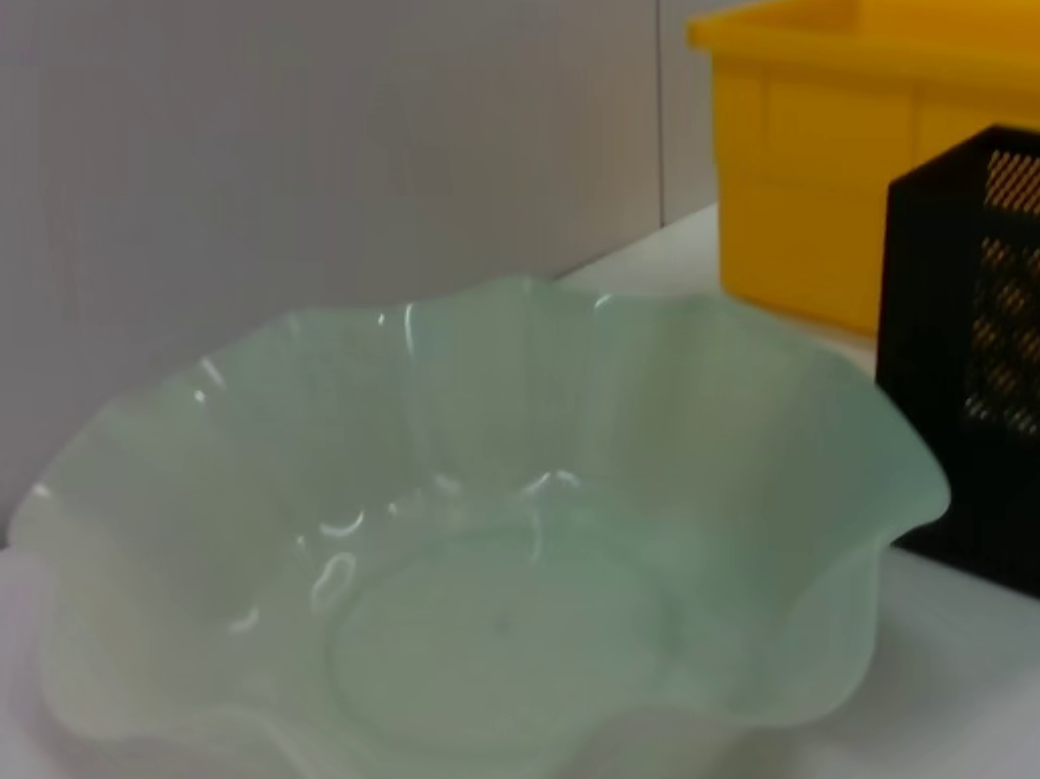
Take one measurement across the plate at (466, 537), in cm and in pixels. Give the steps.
Real size: about 20.6 cm
Edge pixels: (50, 601), (938, 465)
Size in the image = sqrt((938 - 50)^2 + (601 - 465)^2) = 898 px
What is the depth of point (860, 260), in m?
0.468
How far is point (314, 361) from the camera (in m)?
0.371
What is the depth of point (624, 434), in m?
0.379
